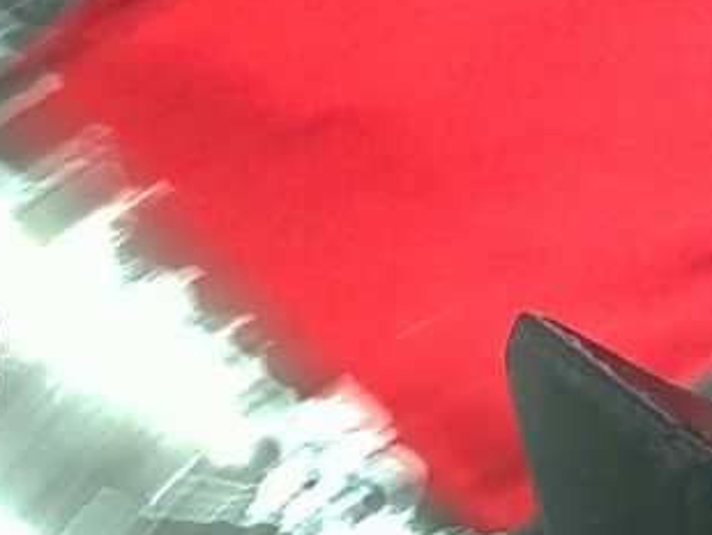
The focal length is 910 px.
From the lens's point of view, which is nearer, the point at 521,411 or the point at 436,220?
the point at 521,411

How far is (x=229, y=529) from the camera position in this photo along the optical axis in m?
0.36

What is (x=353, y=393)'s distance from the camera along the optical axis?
34.5cm

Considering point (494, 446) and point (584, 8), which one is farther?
point (494, 446)

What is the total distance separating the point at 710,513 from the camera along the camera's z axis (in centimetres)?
9.0

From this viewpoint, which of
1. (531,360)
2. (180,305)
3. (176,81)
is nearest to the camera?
(531,360)

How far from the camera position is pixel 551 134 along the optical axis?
314mm

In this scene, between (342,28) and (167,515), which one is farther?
(167,515)

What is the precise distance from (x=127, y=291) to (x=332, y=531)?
13.4 cm

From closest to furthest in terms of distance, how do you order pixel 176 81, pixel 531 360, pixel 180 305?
1. pixel 531 360
2. pixel 176 81
3. pixel 180 305

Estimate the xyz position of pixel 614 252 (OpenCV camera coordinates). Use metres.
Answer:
(0.093, -0.006, 0.339)

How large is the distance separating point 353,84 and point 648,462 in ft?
0.68

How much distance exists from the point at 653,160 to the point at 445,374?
10.7 centimetres

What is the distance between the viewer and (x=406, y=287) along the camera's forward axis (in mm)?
327

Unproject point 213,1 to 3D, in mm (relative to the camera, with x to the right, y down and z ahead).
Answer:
(-45, -83, 275)

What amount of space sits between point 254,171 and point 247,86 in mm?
29

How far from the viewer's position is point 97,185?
11.55 inches

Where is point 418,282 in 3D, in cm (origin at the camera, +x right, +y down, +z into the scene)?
(2.1, 0.5, 32.7)

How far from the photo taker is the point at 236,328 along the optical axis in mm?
325

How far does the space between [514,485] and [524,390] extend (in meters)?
0.24

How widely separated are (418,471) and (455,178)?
12.3 centimetres

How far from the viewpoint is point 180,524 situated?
0.36 meters

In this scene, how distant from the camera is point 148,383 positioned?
328mm
